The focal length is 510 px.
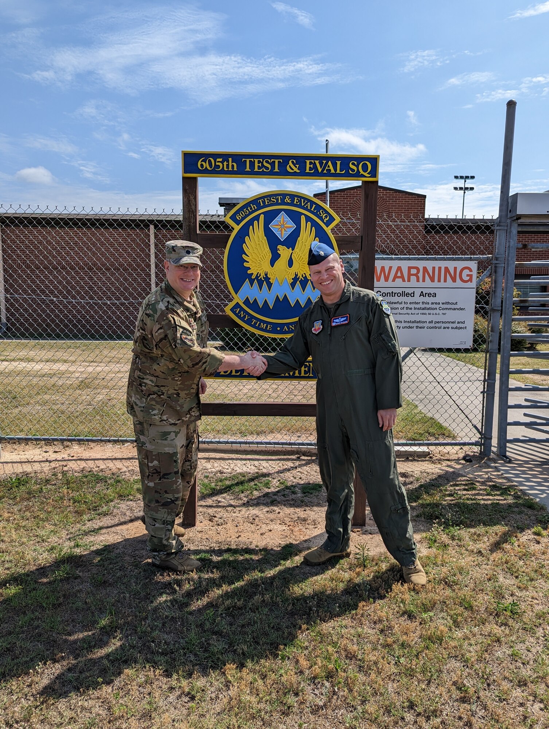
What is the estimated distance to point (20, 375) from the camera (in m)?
10.6

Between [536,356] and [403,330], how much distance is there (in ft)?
4.84

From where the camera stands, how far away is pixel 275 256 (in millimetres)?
3857

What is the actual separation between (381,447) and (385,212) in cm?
1973

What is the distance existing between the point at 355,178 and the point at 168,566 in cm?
304

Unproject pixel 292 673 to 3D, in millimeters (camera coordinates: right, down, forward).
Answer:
(88, 1479, 2434)

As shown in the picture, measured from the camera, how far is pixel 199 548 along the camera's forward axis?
3684 mm

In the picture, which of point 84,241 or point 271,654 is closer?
point 271,654

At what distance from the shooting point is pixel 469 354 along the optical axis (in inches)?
571

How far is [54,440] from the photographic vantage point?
5852 millimetres

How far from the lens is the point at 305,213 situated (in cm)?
382

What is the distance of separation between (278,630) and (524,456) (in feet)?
13.4

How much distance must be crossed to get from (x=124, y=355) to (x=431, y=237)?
13.1 m

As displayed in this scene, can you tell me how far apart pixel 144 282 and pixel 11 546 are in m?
17.0

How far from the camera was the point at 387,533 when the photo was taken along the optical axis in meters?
3.17

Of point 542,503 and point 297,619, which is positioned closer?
point 297,619

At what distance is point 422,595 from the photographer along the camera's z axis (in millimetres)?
3051

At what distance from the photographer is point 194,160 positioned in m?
3.76

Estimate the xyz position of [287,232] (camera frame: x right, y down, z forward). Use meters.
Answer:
(0.10, -1.00, 3.83)

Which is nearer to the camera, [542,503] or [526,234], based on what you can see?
[542,503]

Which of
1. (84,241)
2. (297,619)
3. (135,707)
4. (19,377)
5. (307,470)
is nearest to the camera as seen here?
(135,707)

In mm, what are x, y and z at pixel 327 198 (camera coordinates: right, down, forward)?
(936, -2905, 8914)

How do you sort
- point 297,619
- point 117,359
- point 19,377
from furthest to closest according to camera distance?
point 117,359, point 19,377, point 297,619
